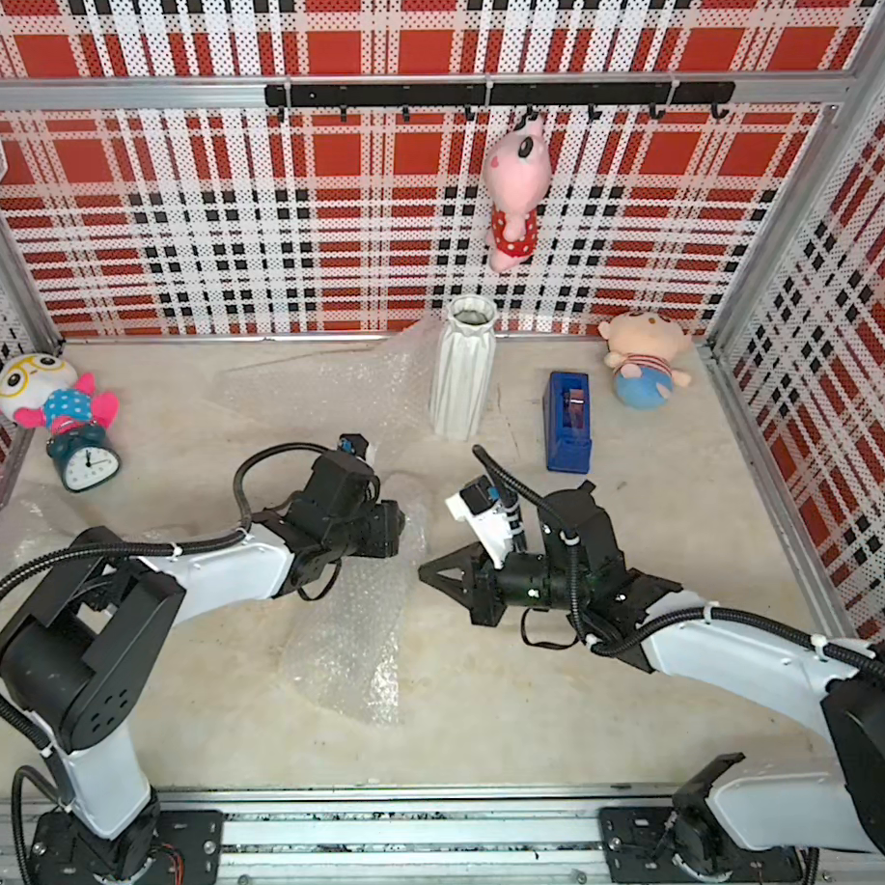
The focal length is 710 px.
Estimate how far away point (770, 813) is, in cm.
58.0
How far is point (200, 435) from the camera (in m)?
1.11
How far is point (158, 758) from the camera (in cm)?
81.5
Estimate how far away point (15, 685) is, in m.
0.49
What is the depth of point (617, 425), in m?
1.13
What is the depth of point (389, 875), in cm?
74.3
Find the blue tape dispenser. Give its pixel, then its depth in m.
(569, 446), 1.022 m
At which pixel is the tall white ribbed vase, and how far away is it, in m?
(462, 371), 0.978 m
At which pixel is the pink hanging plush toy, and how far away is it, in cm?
(515, 198), 93.9 cm
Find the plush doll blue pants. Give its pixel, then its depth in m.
(645, 351), 1.145 m
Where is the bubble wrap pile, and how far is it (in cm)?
(380, 393), 110.1 cm
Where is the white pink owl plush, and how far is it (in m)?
(38, 391), 1.079 m
